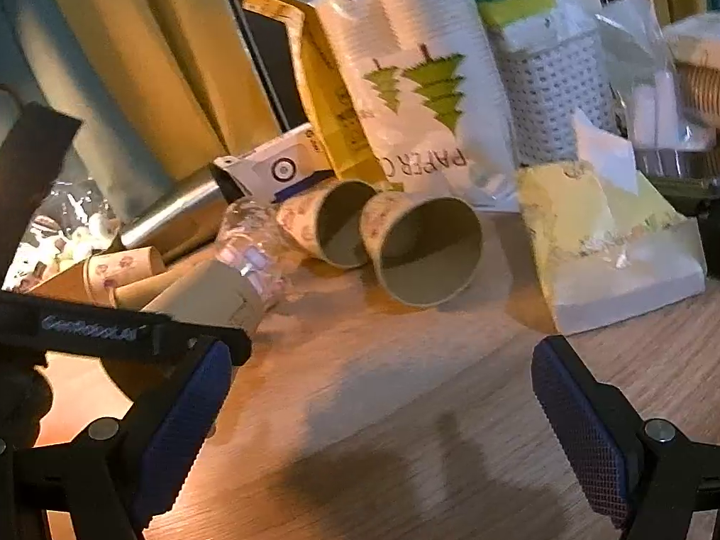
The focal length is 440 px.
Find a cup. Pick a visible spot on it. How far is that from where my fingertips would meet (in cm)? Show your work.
Where the fingertips would meet: pixel (384, 340), depth: about 12.9 cm
Cup: pixel (424, 243), depth: about 30.8 cm
Forward = object depth - fingertip depth = 30.8 - 12.9 = 17.9 cm
Right of the fingertips: about 3.0 cm
Down from the fingertips: about -2.0 cm
Total distance = sqrt(forward^2 + right^2 + down^2) = sqrt(17.9^2 + 3.0^2 + (-2.0)^2) = 18.3 cm
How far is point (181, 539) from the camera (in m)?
0.170
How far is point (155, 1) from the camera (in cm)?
43.8
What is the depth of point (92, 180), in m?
0.536
